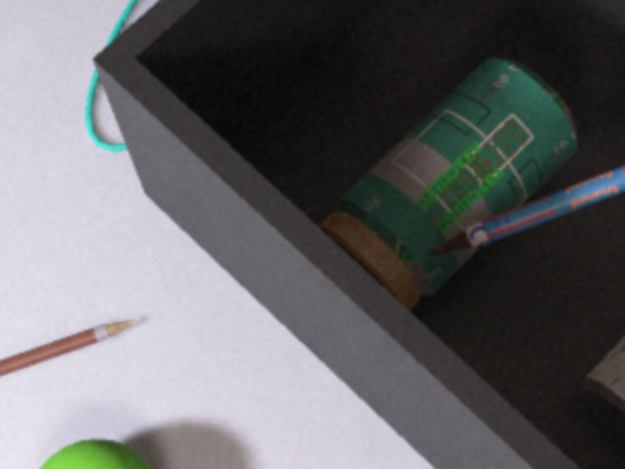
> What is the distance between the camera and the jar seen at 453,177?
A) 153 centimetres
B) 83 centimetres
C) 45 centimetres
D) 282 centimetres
B
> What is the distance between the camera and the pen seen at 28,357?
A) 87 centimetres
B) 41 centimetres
A
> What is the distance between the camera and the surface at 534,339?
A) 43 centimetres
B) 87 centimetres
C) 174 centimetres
B
